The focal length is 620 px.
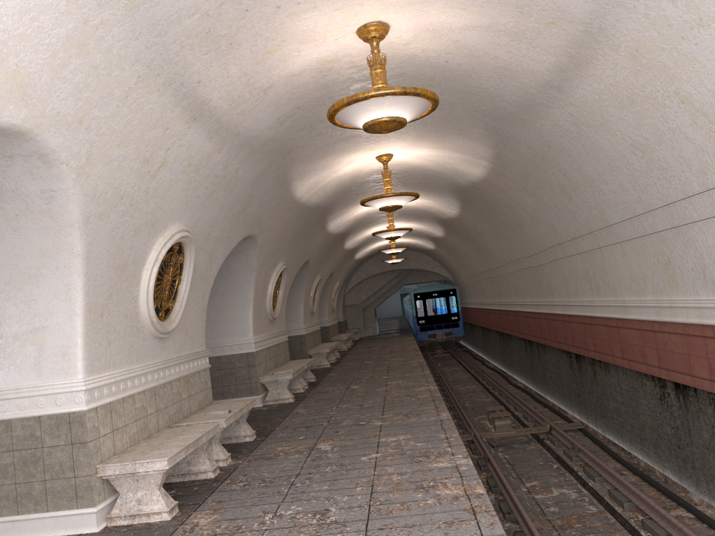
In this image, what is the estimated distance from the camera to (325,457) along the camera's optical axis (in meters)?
6.57

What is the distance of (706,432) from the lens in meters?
6.53

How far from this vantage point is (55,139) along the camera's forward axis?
13.3 ft

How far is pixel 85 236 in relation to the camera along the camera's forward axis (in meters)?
4.91

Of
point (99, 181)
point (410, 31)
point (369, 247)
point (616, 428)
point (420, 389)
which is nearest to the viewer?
point (99, 181)

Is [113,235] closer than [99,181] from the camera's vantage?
No

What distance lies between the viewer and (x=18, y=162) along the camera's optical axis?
4.20m

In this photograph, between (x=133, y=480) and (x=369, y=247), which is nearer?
(x=133, y=480)

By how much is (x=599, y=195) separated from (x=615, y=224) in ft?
1.34

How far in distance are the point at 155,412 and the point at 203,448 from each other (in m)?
0.63

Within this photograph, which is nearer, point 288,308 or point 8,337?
point 8,337

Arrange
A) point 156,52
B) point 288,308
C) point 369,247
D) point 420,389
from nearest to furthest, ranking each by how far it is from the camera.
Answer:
1. point 156,52
2. point 420,389
3. point 288,308
4. point 369,247

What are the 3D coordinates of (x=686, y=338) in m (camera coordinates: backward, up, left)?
(-6.50, -0.74, -3.45)

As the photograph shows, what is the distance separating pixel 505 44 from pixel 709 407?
4.23 meters

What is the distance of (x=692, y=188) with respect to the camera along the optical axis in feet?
18.2

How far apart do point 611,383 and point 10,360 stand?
8010mm

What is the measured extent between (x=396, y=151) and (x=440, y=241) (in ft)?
39.5

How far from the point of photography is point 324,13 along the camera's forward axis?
16.7ft

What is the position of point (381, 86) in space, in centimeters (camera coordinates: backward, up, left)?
(-548, 161, -21)

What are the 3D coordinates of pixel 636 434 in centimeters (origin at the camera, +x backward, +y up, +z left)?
(-858, -231, -386)

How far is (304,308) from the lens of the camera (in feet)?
56.7

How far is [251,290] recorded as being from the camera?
1098 centimetres

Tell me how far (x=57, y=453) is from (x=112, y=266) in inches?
63.6
